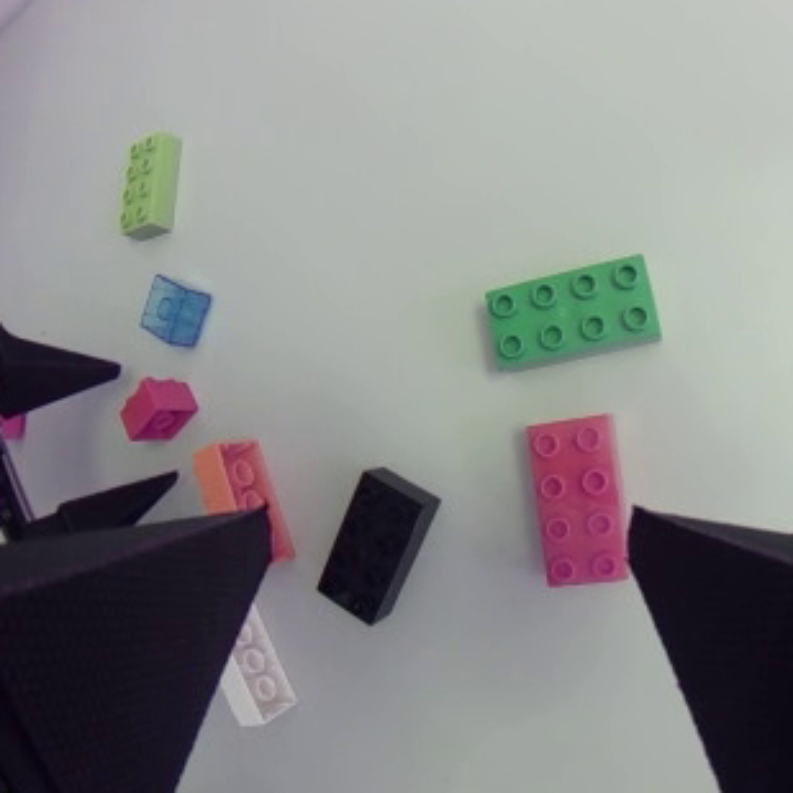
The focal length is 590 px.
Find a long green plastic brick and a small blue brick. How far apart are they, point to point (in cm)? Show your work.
Long green plastic brick: at (573, 314), depth ≈ 21.3 cm
Small blue brick: at (175, 311), depth ≈ 28.7 cm
Offset in the image plane ≈ 19.4 cm
Depth offset = 28.7 − 21.3 = 7.4 cm
Total distance = √(offset in the image plane² + depth offset²) = √(19.4² + 7.4²) = 20.8 cm
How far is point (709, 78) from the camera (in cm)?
21.5
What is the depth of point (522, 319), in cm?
22.1
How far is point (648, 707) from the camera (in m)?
0.209
